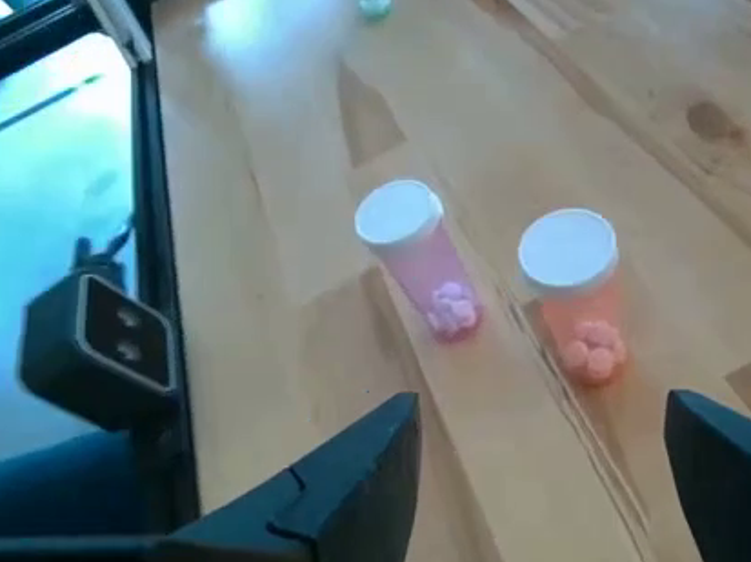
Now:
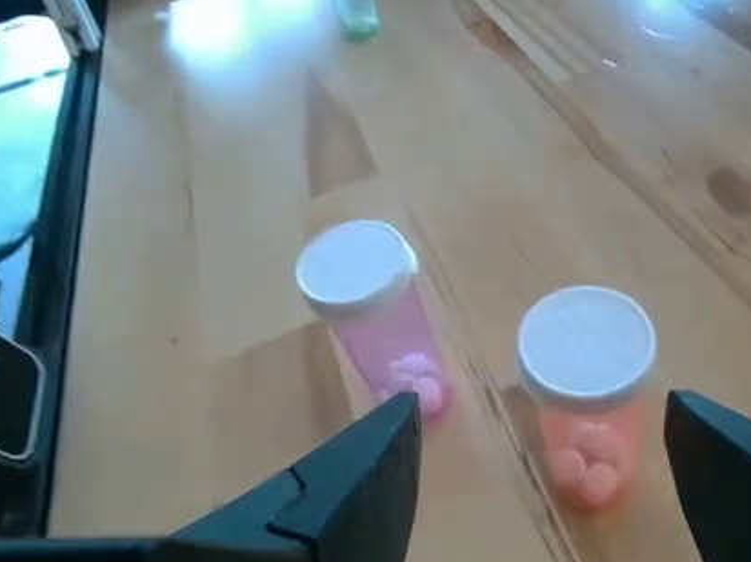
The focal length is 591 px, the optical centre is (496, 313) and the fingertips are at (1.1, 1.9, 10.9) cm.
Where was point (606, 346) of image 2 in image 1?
[581, 249]
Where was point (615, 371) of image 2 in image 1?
[591, 267]
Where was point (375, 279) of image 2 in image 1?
[411, 224]
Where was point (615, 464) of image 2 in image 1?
[611, 347]
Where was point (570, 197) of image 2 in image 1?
[568, 142]
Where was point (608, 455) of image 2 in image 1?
[605, 341]
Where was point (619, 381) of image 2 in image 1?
[592, 272]
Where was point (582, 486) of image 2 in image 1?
[587, 366]
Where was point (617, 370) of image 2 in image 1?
[592, 266]
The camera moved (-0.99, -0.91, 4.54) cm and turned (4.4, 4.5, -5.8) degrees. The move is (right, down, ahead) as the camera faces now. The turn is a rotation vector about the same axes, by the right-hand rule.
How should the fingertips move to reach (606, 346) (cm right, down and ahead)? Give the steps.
In image 1: (581, 249)
Lens distortion: small
Corrected for the turn = (581, 249) rotated by (-4.4, -4.5, 5.8) degrees = (537, 301)
Shift in x = 537 - 606 = -69 px
Pixels from centre = 537 - 496 = 41 px
Depth = (focal length × move right - pixels from centre × move ahead) / shift = (591 × (-0.99) - 41 × 4.54) / (-69) = (-585.09 - 186.14) / (-69) = -771.23 / (-69) = 11.2 cm
Right of the camera = (x - centre x) × depth / focal length = (606 - 496) × 11.2 / 591 = 2.1 cm
Down from the camera = (y - centre y) × depth / focal length = (346 - 313) × 11.2 / 591 = 0.6 cm
From the fingertips = (right, down, depth) - fingertips = (2.1, 0.6, 11.2) - (1.1, 1.9, 10.9) = (1.0, -1.3, 0.3) cm
Is that point where the fingertips would close? maybe
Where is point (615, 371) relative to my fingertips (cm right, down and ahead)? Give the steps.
In image 1: (591, 267)
Lens distortion: small
Corrected for the turn = (591, 267) rotated by (-4.4, -4.5, 5.8) degrees = (546, 320)
Shift in x = 546 - 615 = -69 px
Pixels from centre = 546 - 496 = 50 px
Depth = (focal length × move right - pixels from centre × move ahead) / shift = (591 × (-0.99) - 50 × 4.54) / (-69) = (-585.09 - 227) / (-69) = -812.09 / (-69) = 11.8 cm
Right of the camera = (x - centre x) × depth / focal length = (615 - 496) × 11.8 / 591 = 2.4 cm
Down from the camera = (y - centre y) × depth / focal length = (371 - 313) × 11.8 / 591 = 1.2 cm
From the fingertips = (right, down, depth) - fingertips = (2.4, 1.2, 11.8) - (1.1, 1.9, 10.9) = (1.3, -0.7, 0.9) cm
Is that point where the fingertips would close? maybe
